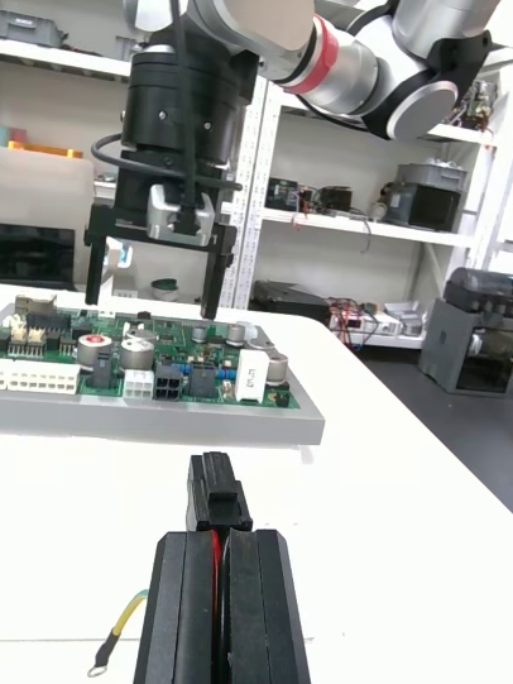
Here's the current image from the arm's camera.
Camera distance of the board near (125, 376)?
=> Somewhere near 24.9 cm.
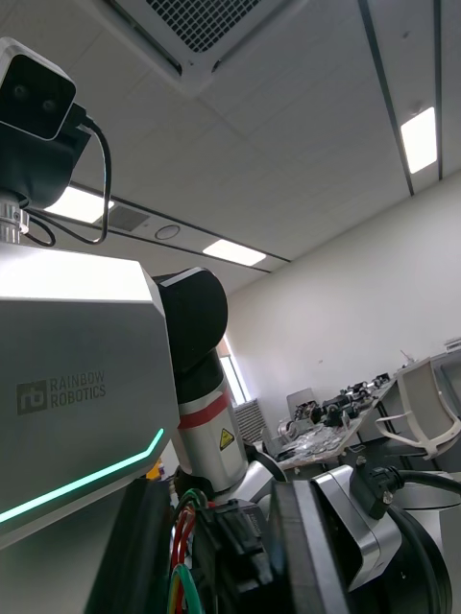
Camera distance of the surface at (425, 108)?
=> Somewhere near 309.7 cm.
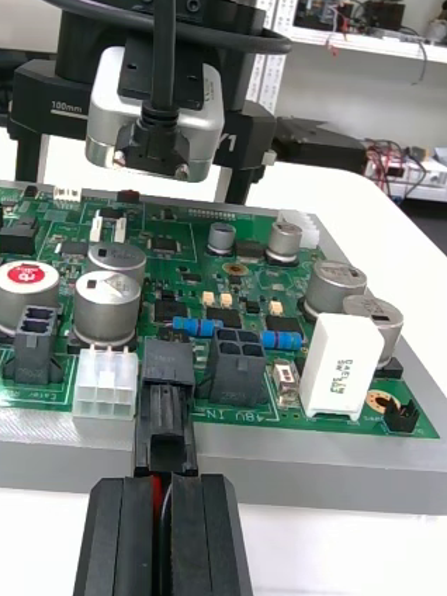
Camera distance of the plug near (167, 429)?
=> Somewhere near 11.2 cm.
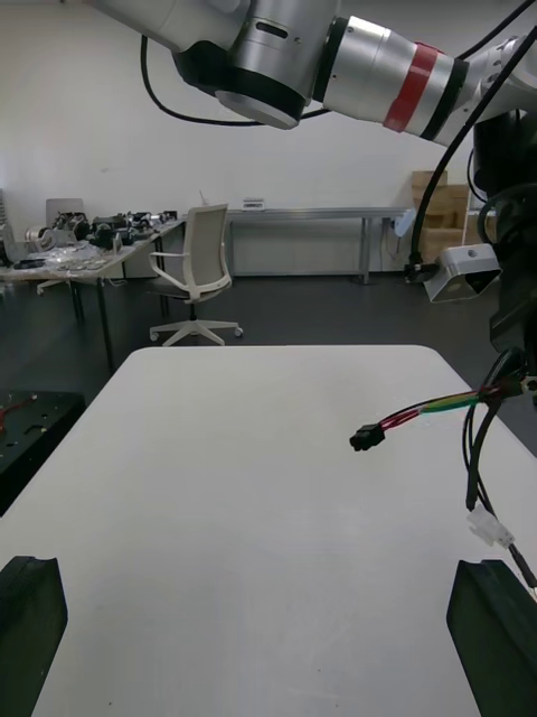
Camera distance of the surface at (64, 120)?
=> Somewhere near 455.3 cm.
